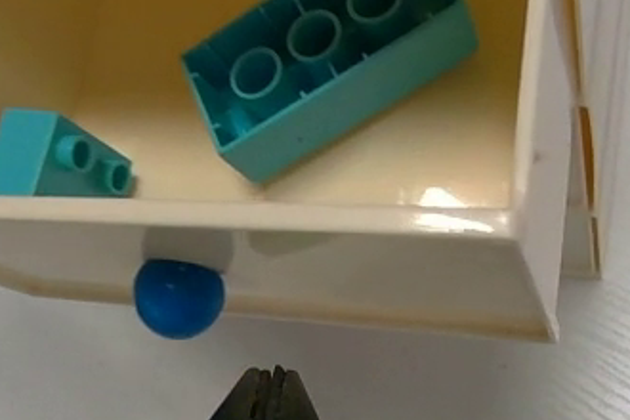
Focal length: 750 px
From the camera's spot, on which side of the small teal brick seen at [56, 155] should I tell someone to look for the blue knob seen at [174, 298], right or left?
right
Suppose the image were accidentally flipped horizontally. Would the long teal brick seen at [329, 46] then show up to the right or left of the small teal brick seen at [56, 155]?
left
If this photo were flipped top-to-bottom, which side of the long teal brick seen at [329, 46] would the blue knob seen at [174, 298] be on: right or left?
left
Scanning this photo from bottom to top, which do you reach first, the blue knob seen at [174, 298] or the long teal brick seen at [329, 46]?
the blue knob
